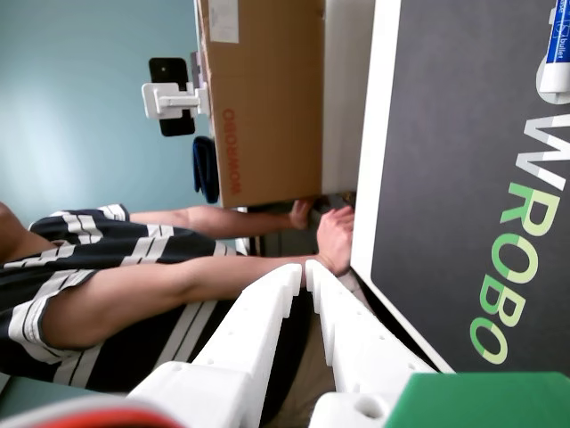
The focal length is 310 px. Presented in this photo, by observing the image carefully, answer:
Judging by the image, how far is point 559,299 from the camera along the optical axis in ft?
0.699

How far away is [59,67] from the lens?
7.202 ft

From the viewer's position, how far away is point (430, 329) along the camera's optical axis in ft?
1.188

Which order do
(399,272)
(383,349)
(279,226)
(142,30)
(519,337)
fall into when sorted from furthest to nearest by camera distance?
(142,30), (279,226), (399,272), (519,337), (383,349)

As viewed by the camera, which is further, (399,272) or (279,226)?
(279,226)

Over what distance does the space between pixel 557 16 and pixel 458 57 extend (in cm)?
10.0

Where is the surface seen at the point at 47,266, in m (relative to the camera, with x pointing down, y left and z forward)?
(0.078, 0.384, 0.504)

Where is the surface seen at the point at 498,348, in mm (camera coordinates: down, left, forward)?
(114, -189, 271)

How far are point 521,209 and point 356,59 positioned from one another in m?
0.620

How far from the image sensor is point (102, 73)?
2.268 metres

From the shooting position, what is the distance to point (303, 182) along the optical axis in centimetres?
82.0

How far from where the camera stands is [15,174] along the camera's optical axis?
233.0 centimetres

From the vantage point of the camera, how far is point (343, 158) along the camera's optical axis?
819 millimetres

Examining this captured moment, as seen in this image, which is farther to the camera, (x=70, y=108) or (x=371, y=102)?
(x=70, y=108)

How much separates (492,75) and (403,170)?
0.474ft

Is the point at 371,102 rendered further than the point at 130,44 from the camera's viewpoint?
No

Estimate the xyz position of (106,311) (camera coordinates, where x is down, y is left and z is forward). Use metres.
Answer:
(0.142, 0.269, 0.473)

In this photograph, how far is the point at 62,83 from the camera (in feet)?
7.309

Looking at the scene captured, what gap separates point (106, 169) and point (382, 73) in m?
2.570

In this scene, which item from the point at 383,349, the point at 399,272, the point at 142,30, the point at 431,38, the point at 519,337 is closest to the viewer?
the point at 383,349

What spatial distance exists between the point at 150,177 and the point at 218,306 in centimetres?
223.7

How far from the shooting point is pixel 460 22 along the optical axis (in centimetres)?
26.9

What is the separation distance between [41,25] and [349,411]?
2980 millimetres
